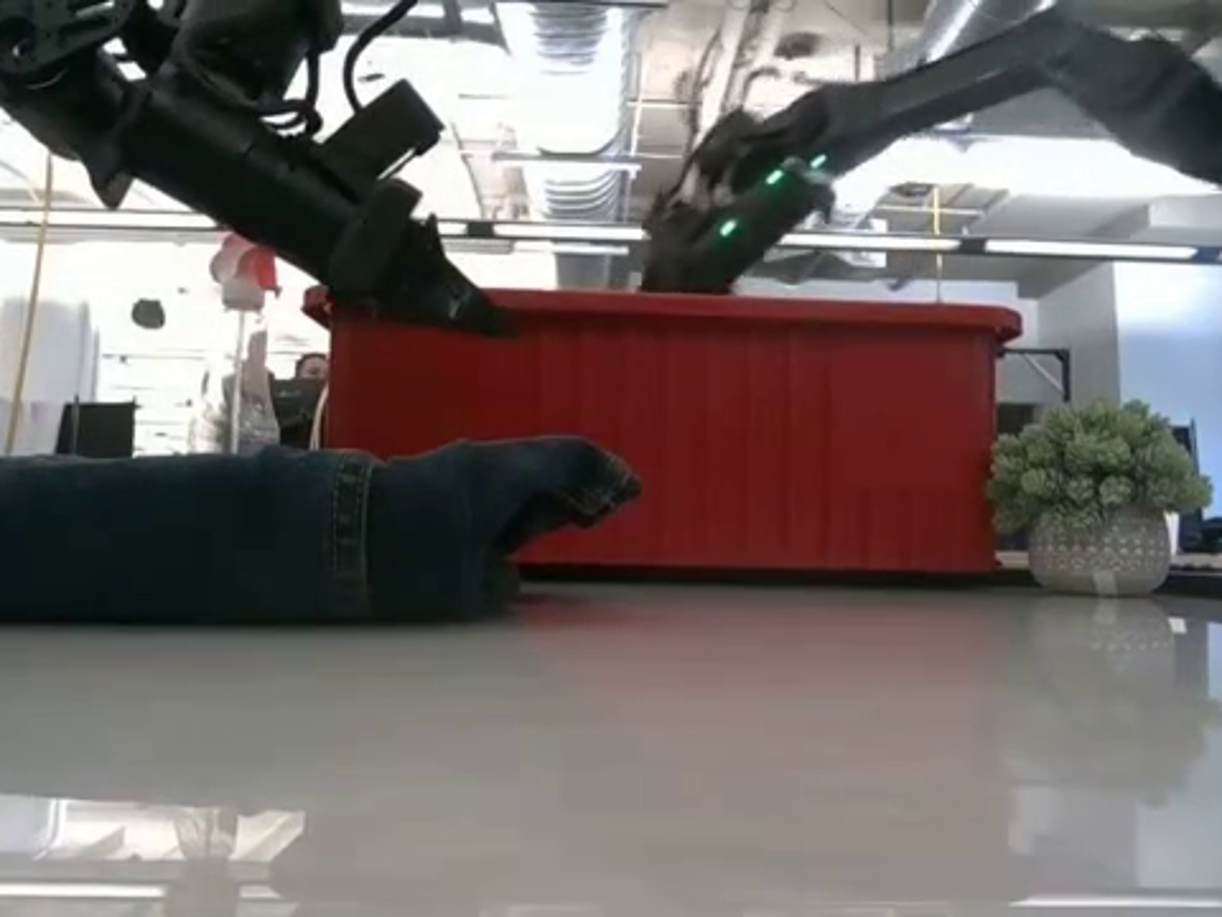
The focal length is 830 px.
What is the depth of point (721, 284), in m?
0.752
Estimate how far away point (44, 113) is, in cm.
38.9
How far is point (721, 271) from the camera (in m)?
0.748
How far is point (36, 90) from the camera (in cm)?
38.4
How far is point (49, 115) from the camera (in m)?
0.391
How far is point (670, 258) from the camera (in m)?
0.689
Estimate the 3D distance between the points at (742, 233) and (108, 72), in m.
0.495
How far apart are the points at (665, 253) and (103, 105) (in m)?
0.412
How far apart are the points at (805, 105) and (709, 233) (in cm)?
13.0
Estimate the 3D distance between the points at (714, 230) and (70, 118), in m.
0.501
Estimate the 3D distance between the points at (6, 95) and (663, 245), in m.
0.451
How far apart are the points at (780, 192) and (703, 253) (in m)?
0.083
